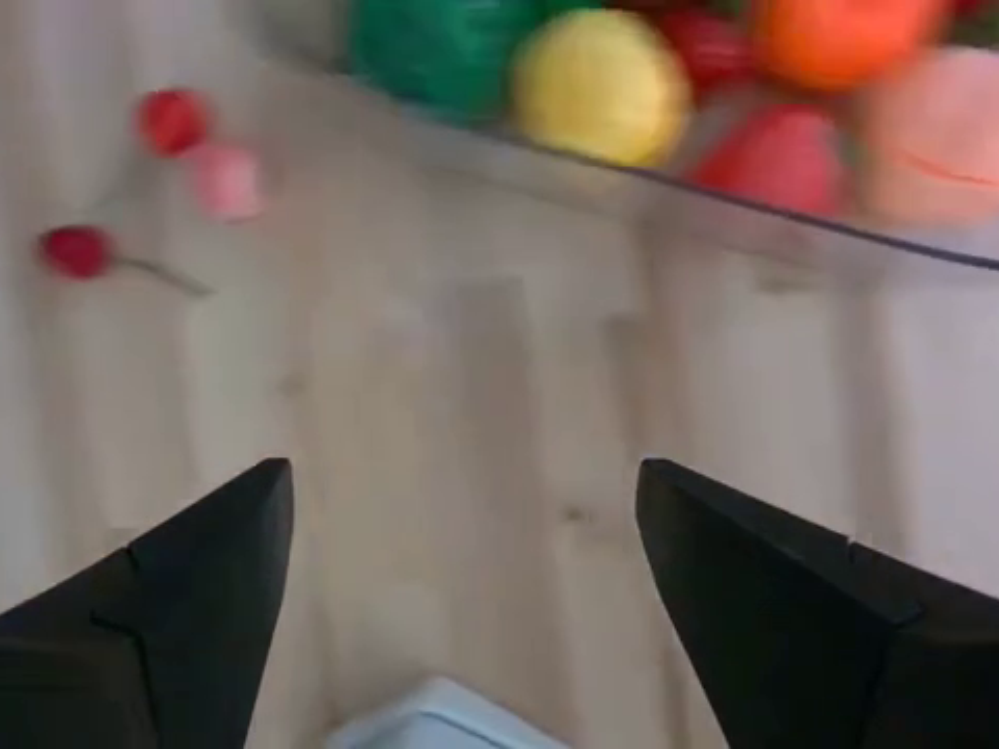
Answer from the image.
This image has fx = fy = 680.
Query: If you stretched a string from the yellow fruit at <600, 82> straight to the small red ball at <169, 115>, how long would it be?
A. 8 cm B. 5 cm C. 15 cm
Result: C
Query: Say which is more distant from the camera: the yellow fruit at <600, 82> or the small red ball at <169, 115>.
A. the small red ball B. the yellow fruit
Result: A
Query: how wide is the small red ball at <169, 115>, more than 6 cm?
A. No B. Yes
Result: A
